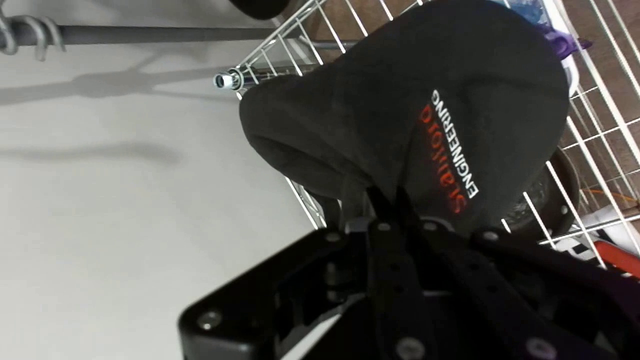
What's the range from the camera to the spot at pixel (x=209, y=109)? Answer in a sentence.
The camera depth at the spot at pixel (x=209, y=109) is 90.2 centimeters.
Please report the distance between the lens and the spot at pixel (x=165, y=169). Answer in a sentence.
The spot at pixel (x=165, y=169) sits 71.9 centimeters from the camera.
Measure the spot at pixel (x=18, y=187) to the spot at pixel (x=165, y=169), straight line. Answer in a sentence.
Measured point to point, the spot at pixel (x=18, y=187) and the spot at pixel (x=165, y=169) are 23.0 centimeters apart.
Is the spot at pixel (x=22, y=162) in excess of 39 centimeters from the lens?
yes
